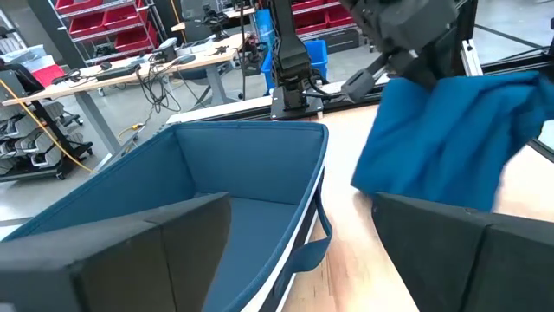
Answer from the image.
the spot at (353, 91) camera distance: 12.7 inches
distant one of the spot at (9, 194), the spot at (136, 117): the spot at (136, 117)
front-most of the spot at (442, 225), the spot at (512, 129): the spot at (442, 225)
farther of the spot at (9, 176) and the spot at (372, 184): the spot at (9, 176)
